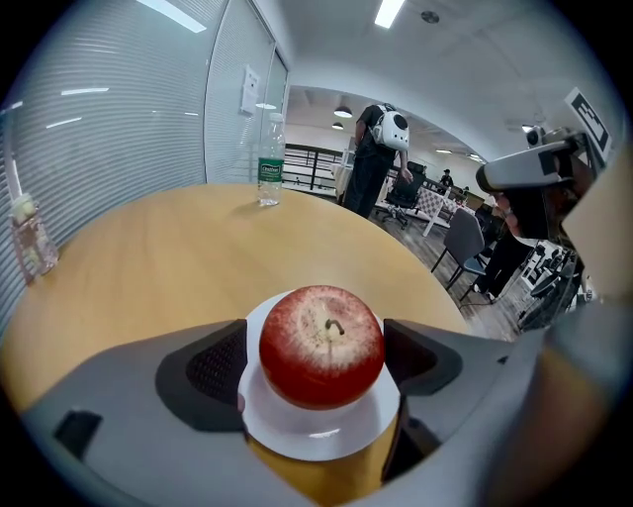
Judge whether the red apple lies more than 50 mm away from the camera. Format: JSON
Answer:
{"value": true}
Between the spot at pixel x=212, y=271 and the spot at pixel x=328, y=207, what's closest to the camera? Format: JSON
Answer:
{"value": "spot at pixel x=212, y=271"}
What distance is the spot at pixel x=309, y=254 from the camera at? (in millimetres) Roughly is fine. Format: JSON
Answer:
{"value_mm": 239}
